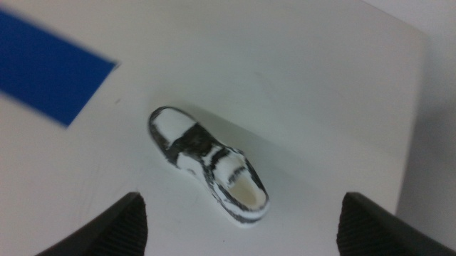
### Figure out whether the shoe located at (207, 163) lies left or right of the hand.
left

